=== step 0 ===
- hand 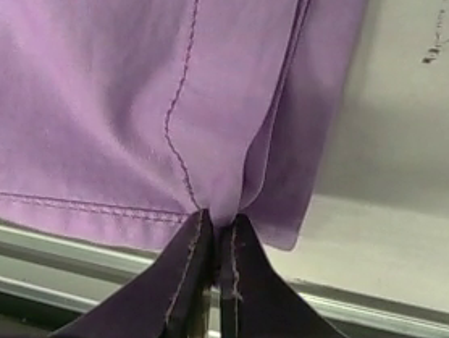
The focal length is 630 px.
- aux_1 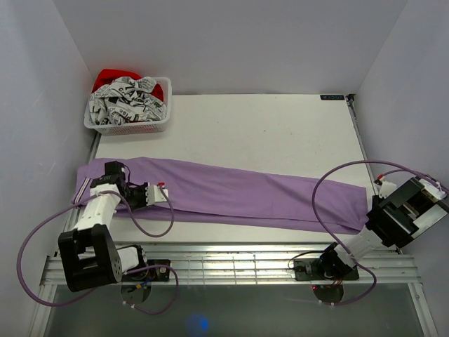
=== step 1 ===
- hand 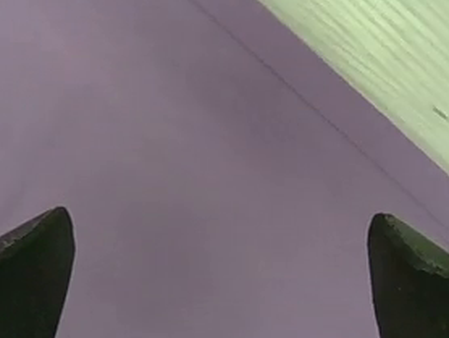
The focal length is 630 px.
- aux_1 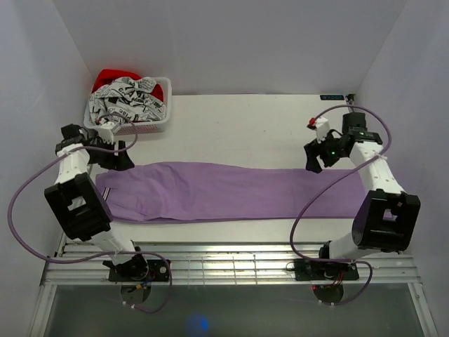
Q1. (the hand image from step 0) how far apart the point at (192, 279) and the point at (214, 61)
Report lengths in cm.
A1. 5.3

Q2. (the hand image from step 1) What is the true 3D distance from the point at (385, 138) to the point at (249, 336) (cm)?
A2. 10.5

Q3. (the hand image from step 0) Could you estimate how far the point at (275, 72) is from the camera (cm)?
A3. 13.2

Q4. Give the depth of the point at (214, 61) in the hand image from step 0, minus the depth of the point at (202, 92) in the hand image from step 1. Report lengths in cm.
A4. -11.8

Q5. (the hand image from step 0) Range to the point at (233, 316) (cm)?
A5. 8.7

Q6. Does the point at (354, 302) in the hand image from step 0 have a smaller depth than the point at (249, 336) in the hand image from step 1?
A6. Yep

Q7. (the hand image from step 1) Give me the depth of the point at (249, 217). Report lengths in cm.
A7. 26.5

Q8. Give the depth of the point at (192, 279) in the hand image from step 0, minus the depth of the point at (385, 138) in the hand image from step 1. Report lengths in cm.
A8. -15.0

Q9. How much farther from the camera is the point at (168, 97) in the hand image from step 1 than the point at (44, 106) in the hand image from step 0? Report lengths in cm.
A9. 8.8

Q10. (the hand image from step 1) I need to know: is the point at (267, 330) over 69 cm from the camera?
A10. Nope

